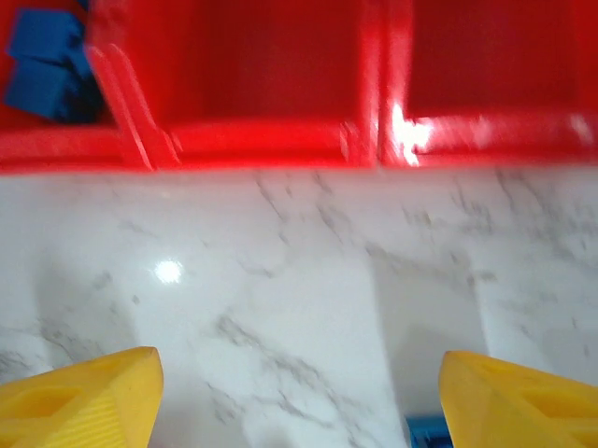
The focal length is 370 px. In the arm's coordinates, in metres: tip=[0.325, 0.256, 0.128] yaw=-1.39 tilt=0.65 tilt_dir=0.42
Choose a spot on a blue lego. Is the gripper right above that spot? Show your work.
Blue lego: pixel (428, 432)
Spot straight below the gripper: (337, 332)
Offset right in the picture ≈ 0.043 m
Offset up in the picture ≈ -0.042 m
Picture right, in the arm's axes = (cos(yaw), sin(yaw)) = (cos(-1.39), sin(-1.39)) = (0.180, -0.984)
Picture up, in the arm's axes = (-sin(yaw), cos(yaw)) = (0.984, 0.180)
Move = offset right * picture right + offset up * picture up = 0.043 * (0.180, -0.984) + (-0.042) * (0.984, 0.180) = (-0.034, -0.050) m
New position = tip + move = (0.325, 0.256) + (-0.034, -0.050) = (0.291, 0.206) m
Distance to move = sqrt((-0.034)^2 + (-0.050)^2) = 0.060 m
Lined up (within 0.02 m)? 0.060 >= 0.02, so no
